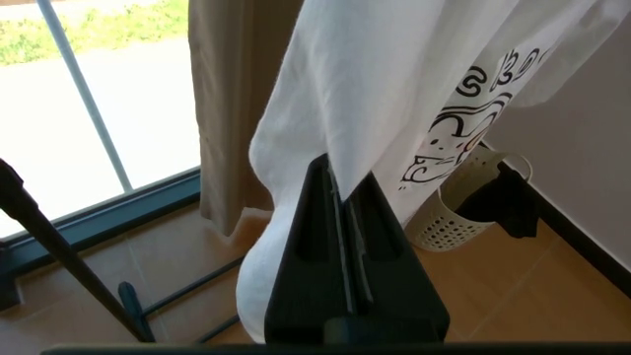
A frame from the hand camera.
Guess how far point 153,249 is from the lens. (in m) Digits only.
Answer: 1.11
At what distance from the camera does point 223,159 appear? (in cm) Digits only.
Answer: 82
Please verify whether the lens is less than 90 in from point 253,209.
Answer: Yes.
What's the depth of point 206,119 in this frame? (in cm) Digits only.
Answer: 73
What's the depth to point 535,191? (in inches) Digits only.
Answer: 61
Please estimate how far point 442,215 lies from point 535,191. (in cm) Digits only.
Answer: 80
